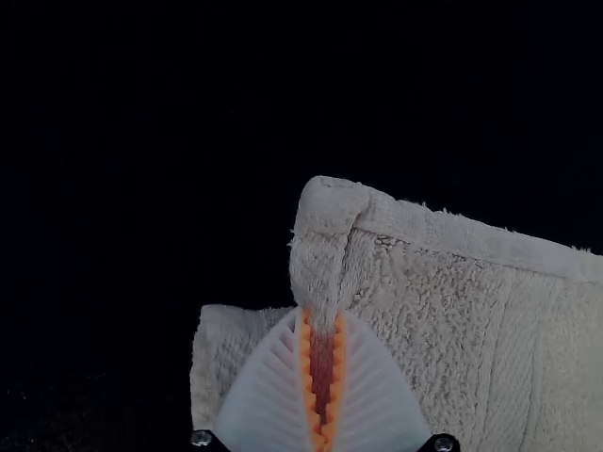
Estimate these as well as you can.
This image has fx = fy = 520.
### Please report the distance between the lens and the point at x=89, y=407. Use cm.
Around 16.5 centimetres.

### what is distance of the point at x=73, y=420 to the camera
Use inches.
I'd say 6.3 inches.

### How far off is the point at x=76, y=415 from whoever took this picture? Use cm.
Approximately 16.2 centimetres.

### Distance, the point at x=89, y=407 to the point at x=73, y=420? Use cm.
Estimated: 0.9 centimetres.

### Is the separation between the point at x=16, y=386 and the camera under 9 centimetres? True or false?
false

